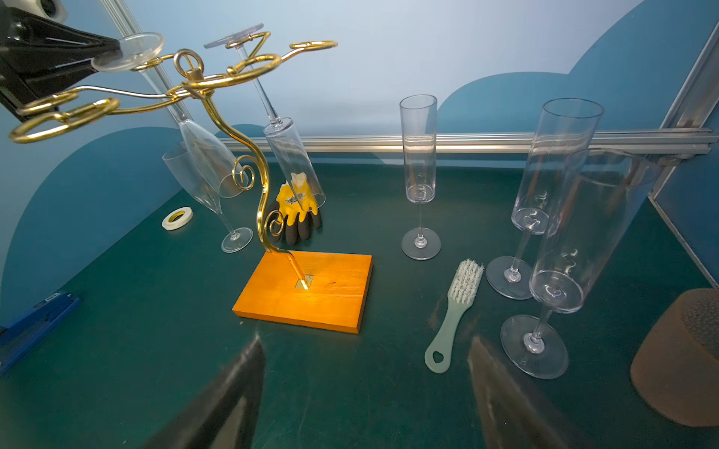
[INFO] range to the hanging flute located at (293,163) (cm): 38.1
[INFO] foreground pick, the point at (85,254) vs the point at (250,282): point at (250,282)
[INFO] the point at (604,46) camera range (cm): 41.7
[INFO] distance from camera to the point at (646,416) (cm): 25.2
